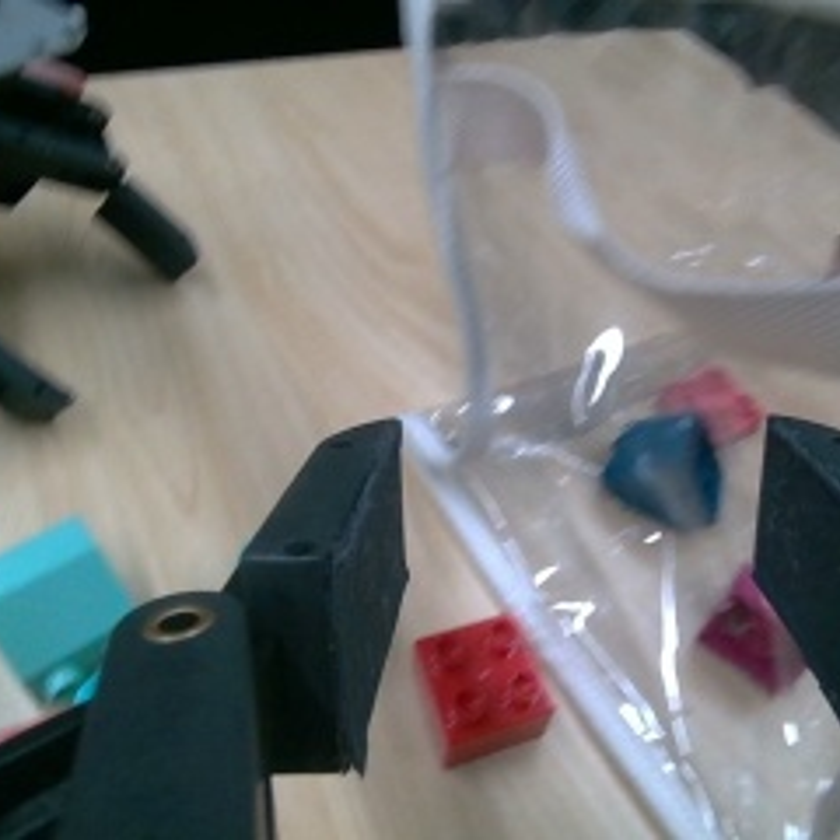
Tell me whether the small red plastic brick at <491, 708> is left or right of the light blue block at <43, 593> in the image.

right

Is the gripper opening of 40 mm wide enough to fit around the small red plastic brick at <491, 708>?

yes

